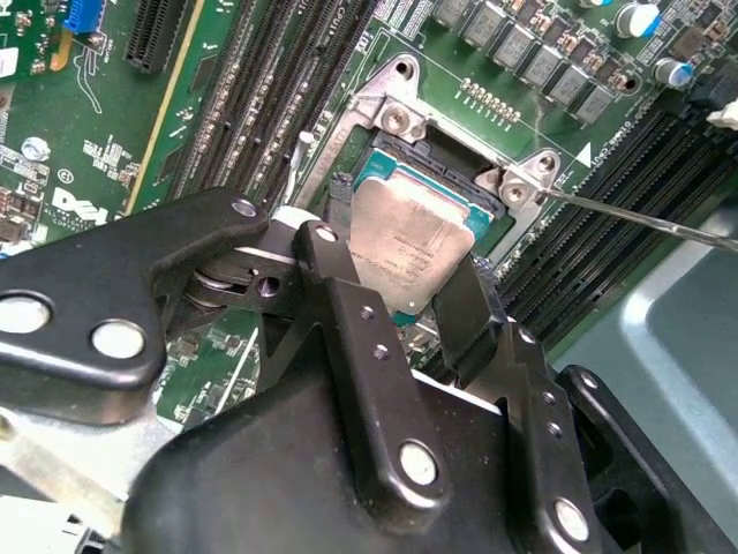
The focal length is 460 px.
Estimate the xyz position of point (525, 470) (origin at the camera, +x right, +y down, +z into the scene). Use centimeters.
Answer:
(2.5, 3.1, 7.3)

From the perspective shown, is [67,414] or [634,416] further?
[634,416]

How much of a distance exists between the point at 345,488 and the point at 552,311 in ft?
0.471

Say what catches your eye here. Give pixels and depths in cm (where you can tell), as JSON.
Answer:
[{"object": "slim wire lever", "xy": [644, 219]}, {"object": "cpu", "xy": [409, 242], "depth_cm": 14.6}]

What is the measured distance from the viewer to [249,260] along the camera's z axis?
99 millimetres

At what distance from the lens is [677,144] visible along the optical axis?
144 millimetres

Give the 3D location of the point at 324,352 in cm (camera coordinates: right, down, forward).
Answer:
(-0.7, 1.4, 8.1)

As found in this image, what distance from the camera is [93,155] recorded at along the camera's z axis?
0.152 m

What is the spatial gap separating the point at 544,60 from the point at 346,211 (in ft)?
0.233

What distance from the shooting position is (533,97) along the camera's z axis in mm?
140

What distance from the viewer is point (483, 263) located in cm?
14.8

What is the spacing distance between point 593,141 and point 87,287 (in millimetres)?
147

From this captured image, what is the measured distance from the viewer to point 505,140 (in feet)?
0.483

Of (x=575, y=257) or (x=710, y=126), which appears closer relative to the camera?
(x=710, y=126)

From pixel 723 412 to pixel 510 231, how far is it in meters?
0.083

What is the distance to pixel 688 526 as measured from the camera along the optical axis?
0.268ft

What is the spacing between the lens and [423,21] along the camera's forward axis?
0.130 m

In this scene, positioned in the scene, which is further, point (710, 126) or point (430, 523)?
point (710, 126)
